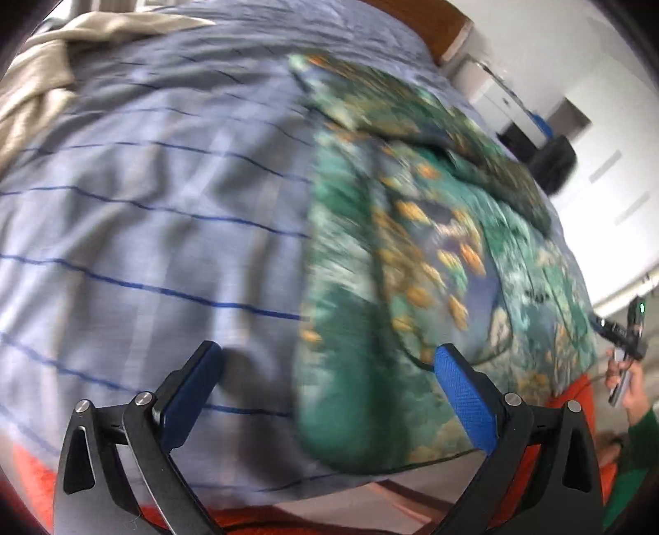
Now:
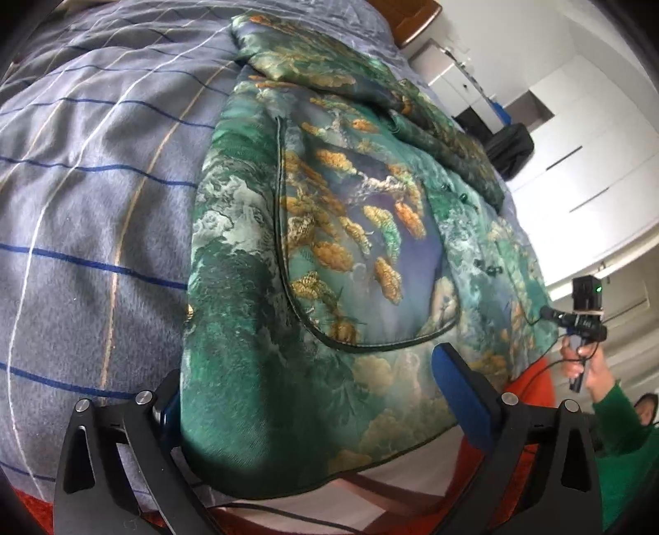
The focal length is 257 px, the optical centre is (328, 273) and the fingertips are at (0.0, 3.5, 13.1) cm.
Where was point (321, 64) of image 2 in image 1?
[388, 113]
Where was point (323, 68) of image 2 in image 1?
[389, 117]
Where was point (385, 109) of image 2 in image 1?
[443, 149]
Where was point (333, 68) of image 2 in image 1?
[398, 115]
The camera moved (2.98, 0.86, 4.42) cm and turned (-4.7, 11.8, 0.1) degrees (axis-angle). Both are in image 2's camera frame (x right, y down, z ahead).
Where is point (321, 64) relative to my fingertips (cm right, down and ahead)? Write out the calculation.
Match in image 1: (388, 113)
Lens distortion: too large to triangulate
Depth ≈ 19.2 cm
Right of the camera ≈ -0.6 cm
Down from the camera ≈ -20.8 cm
Offset = (right, down, depth) − fingertips = (-0.6, -20.8, 19.2) − (0.0, 3.5, 13.1) = (-0.6, -24.3, 6.1) cm
Is that point where the fingertips would close? no
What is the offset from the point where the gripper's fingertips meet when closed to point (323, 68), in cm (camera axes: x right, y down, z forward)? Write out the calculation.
Match in image 1: (389, 117)
Lens distortion: too large to triangulate
Depth ≈ 18.9 cm
Right of the camera ≈ -0.5 cm
Down from the camera ≈ -19.9 cm
Offset = (right, down, depth) − fingertips = (-0.5, -19.9, 18.9) − (0.0, 3.5, 13.1) = (-0.5, -23.4, 5.8) cm
Is that point where the fingertips would close? no
